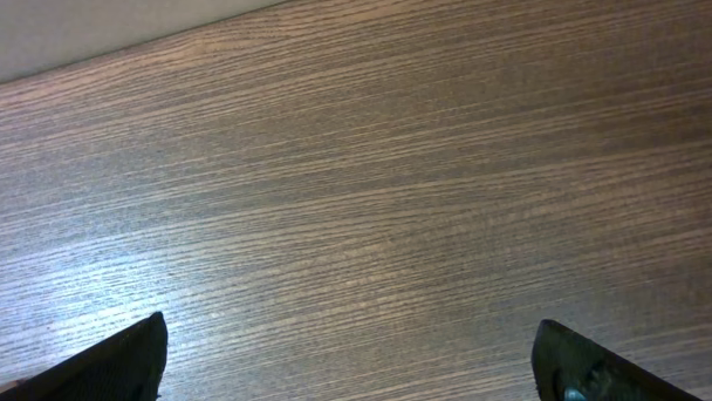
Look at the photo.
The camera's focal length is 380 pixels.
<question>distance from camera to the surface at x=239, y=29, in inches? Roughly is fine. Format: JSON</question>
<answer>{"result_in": 8}</answer>
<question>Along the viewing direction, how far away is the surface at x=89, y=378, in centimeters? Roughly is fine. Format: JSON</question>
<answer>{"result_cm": 7}</answer>
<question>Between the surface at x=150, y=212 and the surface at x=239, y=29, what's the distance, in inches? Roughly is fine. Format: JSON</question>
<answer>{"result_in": 4}</answer>
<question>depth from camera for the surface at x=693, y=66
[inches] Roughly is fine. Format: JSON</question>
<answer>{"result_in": 8}</answer>
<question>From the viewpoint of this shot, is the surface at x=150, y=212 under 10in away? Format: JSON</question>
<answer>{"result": true}</answer>
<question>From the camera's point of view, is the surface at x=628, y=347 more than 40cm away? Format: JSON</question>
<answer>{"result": false}</answer>
